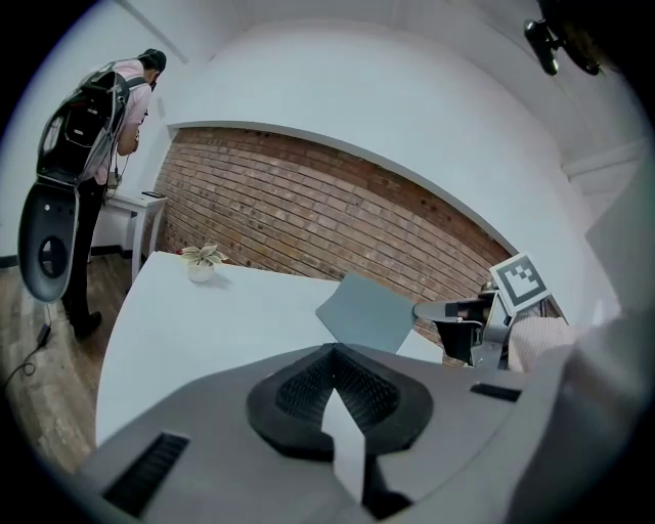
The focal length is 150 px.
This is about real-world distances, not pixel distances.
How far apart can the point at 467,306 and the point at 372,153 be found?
77.9 centimetres

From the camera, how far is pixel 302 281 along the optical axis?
0.599 metres

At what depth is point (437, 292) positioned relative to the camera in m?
0.813

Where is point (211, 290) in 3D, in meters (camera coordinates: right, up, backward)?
(-0.252, -0.057, -0.282)

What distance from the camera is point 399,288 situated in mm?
834

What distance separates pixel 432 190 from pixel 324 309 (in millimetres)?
826

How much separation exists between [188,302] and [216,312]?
0.055m

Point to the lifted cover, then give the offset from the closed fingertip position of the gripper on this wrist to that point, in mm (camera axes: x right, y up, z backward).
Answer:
(367, 312), offset (72, -48, -195)

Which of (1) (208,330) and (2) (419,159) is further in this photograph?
(2) (419,159)

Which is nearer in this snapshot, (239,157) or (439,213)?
(439,213)

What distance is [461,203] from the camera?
0.636 meters

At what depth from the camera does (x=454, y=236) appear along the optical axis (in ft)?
2.530

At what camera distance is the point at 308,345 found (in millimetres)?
272

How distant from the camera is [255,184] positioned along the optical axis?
2.817ft

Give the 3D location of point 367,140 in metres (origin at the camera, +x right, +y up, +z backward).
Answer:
(0.195, 0.617, -0.643)

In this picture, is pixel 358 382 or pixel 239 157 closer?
pixel 358 382

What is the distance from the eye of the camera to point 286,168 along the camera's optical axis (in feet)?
2.728

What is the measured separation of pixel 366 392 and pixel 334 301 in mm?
316
